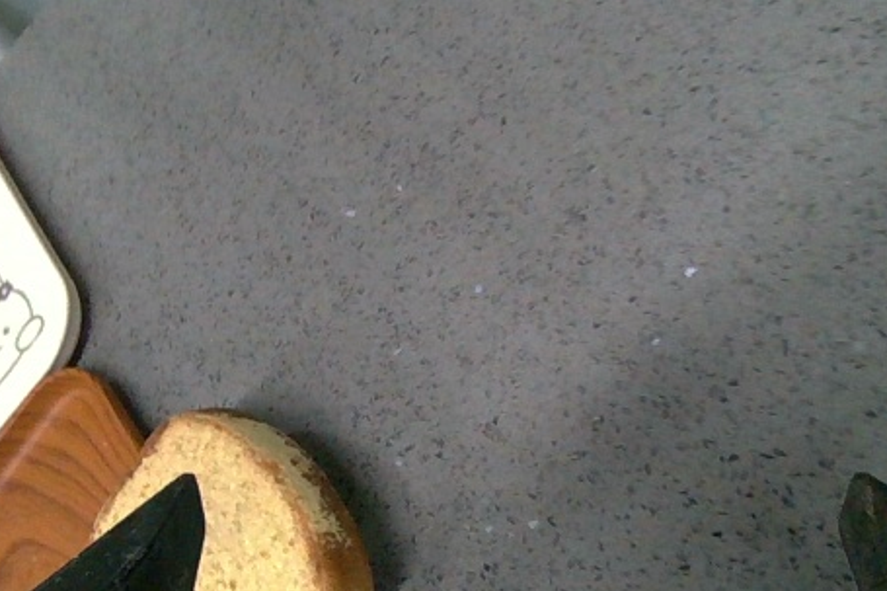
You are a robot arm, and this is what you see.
The distance separating the orange-brown wood-grain tray at column 22, row 513 from the fingertips is 12.5 inches.
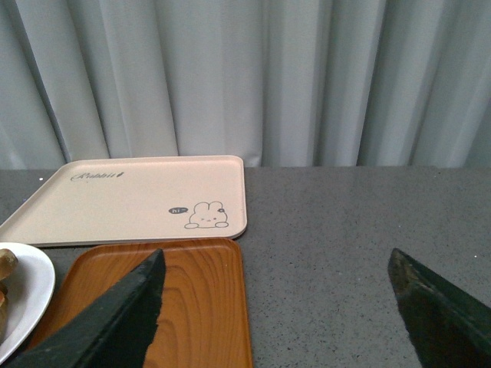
The distance separating the orange-brown wood-grain tray at column 203, row 323 from the fingertips is 10.5 inches.
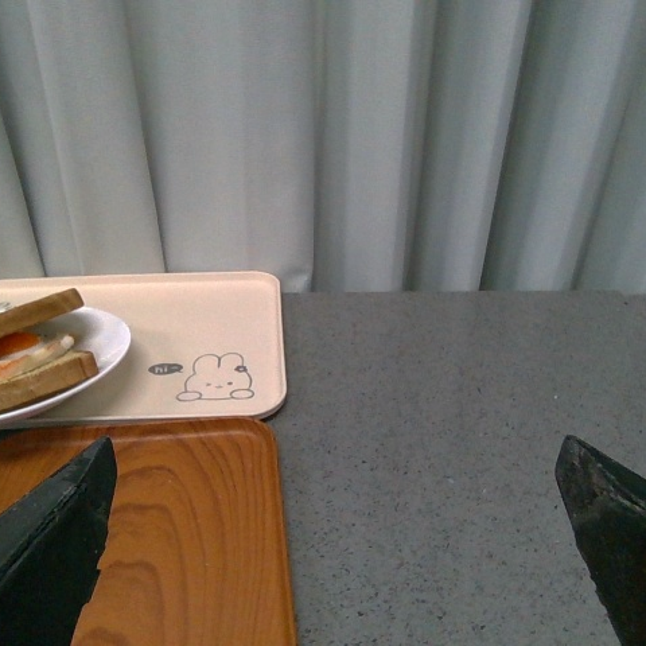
The distance separating the orange-brown wood-grain tray at column 195, row 572 from the fingertips is 10.5 inches.
